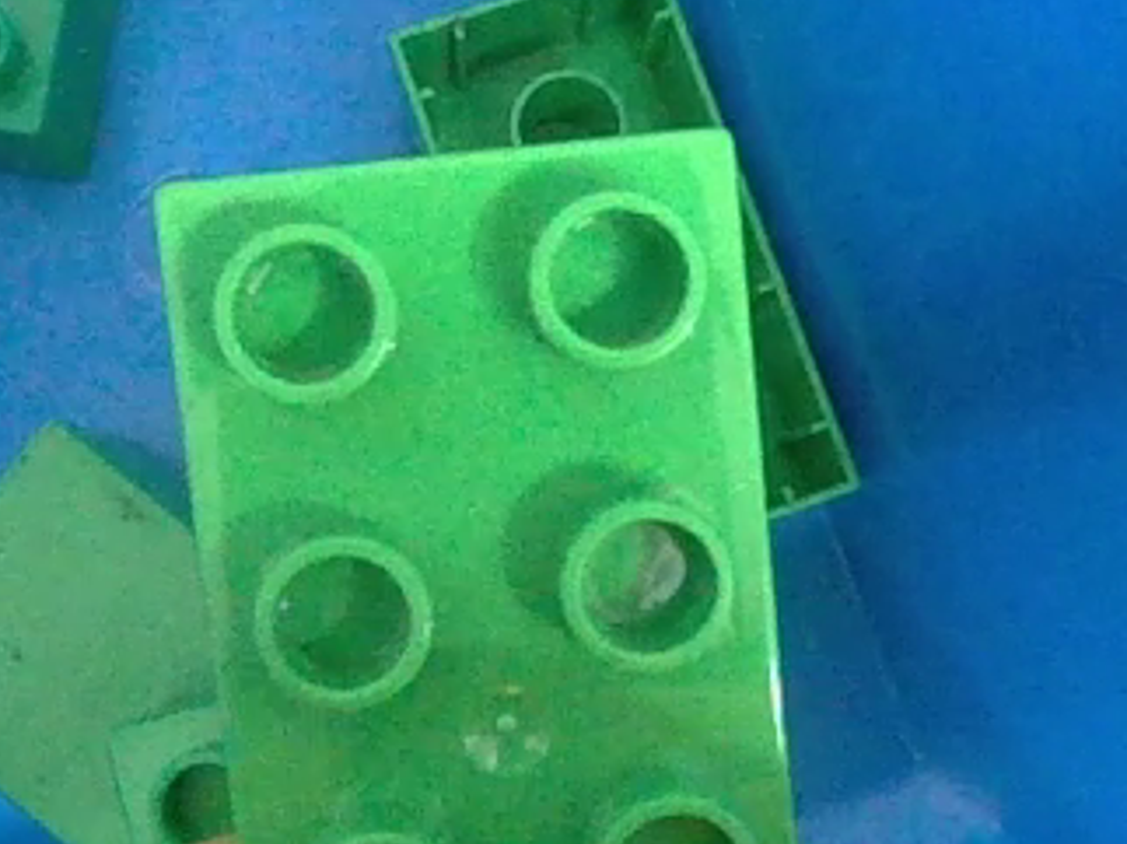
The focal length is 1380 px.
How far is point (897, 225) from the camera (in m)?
0.12
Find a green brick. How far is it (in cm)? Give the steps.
Position in the image: (470, 372)
Endpoints: (233, 729), (776, 673)
Span in the image = √((776 - 233)² + (729 - 673)²) = 546 px
Physical span ≈ 3.0 cm
Distance = focal length × physical span / span in the image = 1380 × 3.0 / 546 = 7.6 cm
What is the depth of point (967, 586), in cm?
13.4
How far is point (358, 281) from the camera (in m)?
0.07
